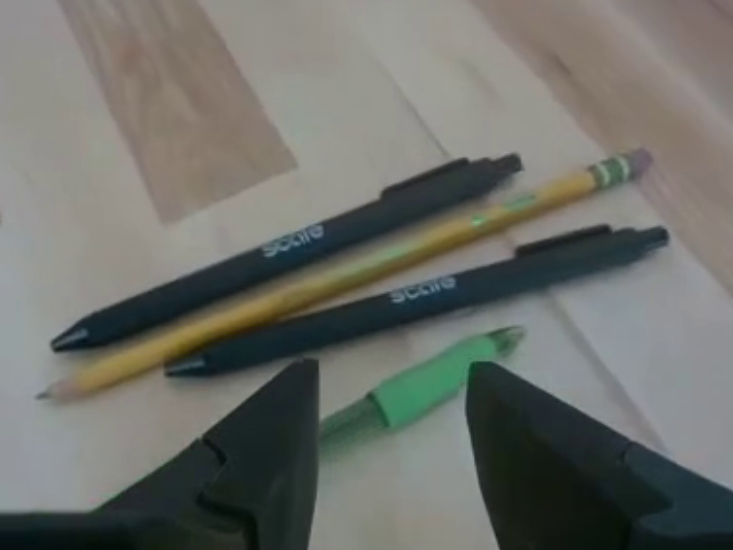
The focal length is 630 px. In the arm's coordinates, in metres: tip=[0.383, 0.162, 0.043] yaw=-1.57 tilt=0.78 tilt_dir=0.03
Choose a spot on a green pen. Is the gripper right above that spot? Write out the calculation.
Green pen: pixel (422, 385)
Going straight down, the gripper lands at: (383, 443)
Gap right in the picture ~ 0.010 m
Gap up in the picture ~ 0.014 m
Picture right, in the arm's axes = (cos(yaw), sin(yaw)) = (cos(-1.57), sin(-1.57)) = (0.001, -1.000)
Picture up, in the arm's axes = (-sin(yaw), cos(yaw)) = (1.000, 0.001)
Move = gap right * picture right + gap up * picture up = 0.010 * (0.001, -1.000) + 0.014 * (1.000, 0.001) = (0.014, -0.010) m
Goal = tip + move = (0.383, 0.162) + (0.014, -0.010) = (0.397, 0.152) m
Distance to move = sqrt(0.014**2 + (-0.010)**2) = 0.017 m
Lined up (within 0.02 m)? 0.017 < 0.02, so yes
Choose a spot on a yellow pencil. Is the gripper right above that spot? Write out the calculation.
Yellow pencil: pixel (335, 278)
Going straight down, the gripper lands at: (383, 443)
Gap right in the picture ~ -0.013 m
Gap up in the picture ~ 0.046 m
Picture right, in the arm's axes = (cos(yaw), sin(yaw)) = (cos(-1.57), sin(-1.57)) = (0.001, -1.000)
Picture up, in the arm's axes = (-sin(yaw), cos(yaw)) = (1.000, 0.001)
Move = gap right * picture right + gap up * picture up = -0.013 * (0.001, -1.000) + 0.046 * (1.000, 0.001) = (0.046, 0.013) m
Goal = tip + move = (0.383, 0.162) + (0.046, 0.013) = (0.429, 0.175) m
Distance to move = sqrt(0.046**2 + 0.013**2) = 0.048 m
Lined up (within 0.02 m)? 0.048 >= 0.02, so no
